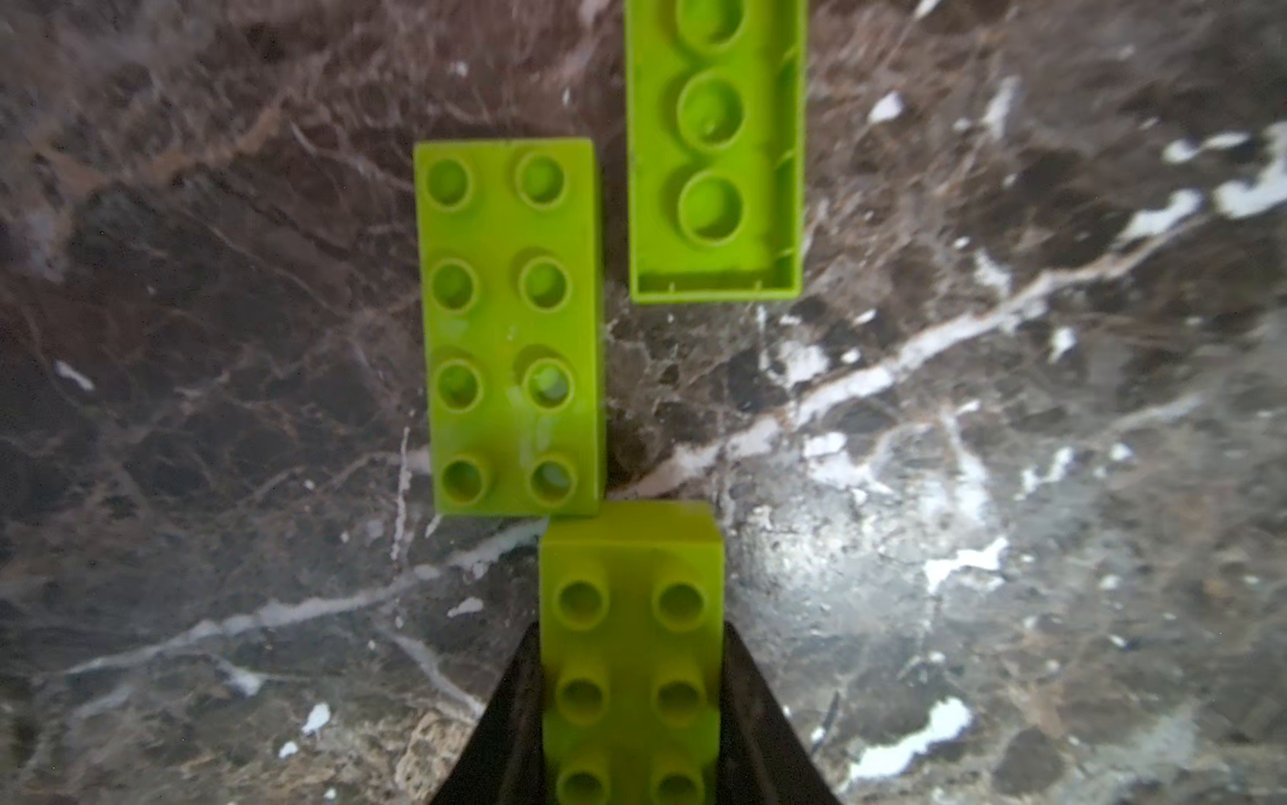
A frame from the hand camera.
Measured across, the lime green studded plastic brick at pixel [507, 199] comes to 3.2 cm.
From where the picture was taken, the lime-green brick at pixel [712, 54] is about 8.4 cm away.
